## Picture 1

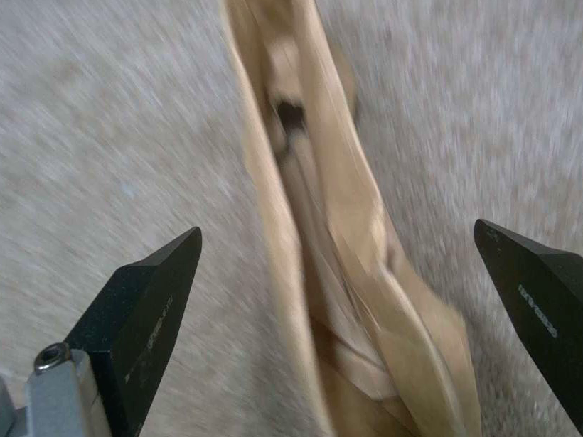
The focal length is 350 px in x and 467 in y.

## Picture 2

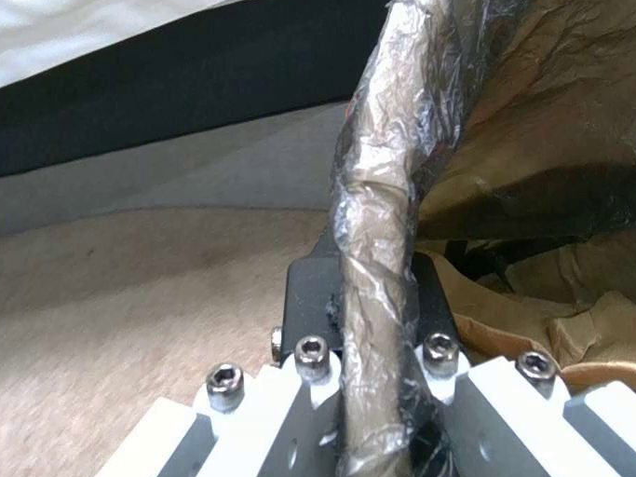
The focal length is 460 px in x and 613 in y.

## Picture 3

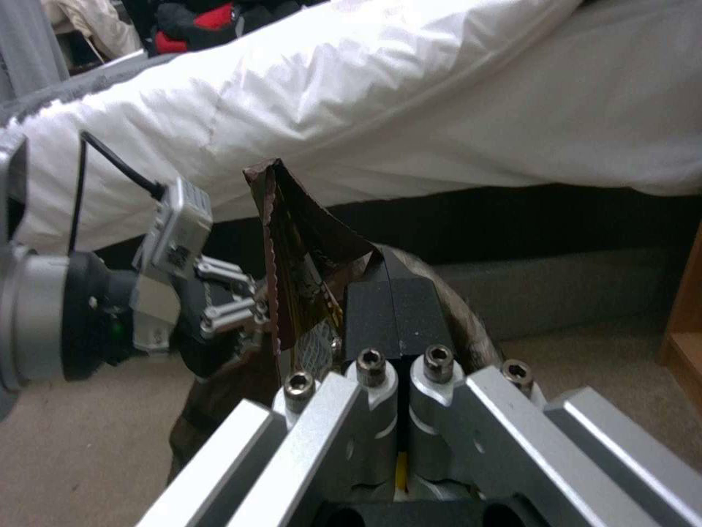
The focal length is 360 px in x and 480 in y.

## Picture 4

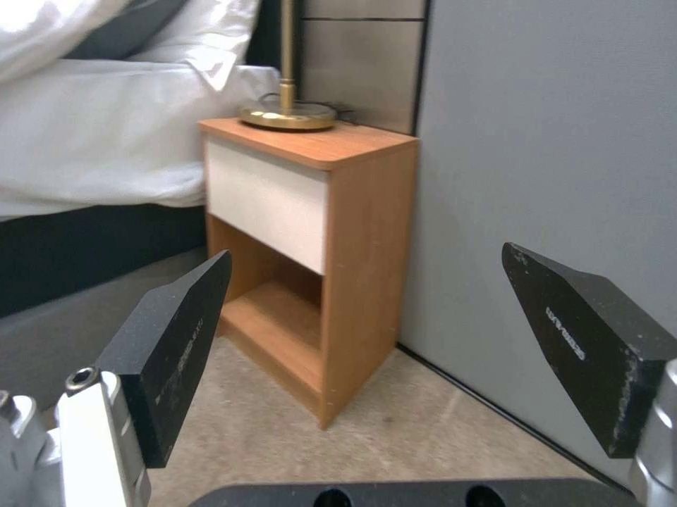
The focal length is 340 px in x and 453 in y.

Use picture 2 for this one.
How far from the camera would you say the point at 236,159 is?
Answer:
74 cm
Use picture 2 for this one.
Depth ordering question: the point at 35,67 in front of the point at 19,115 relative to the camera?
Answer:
yes
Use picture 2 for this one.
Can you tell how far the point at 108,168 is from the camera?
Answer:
76 cm
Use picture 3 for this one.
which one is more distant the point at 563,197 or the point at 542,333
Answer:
the point at 542,333
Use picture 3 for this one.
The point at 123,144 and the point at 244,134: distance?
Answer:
28 cm
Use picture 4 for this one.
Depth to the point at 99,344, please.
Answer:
83 cm
